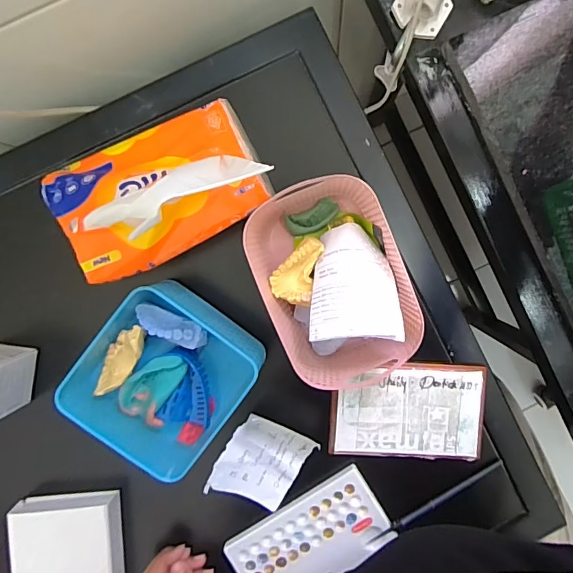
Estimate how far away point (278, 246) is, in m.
0.353
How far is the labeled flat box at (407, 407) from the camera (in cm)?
44.3
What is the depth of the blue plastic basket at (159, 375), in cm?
40.3
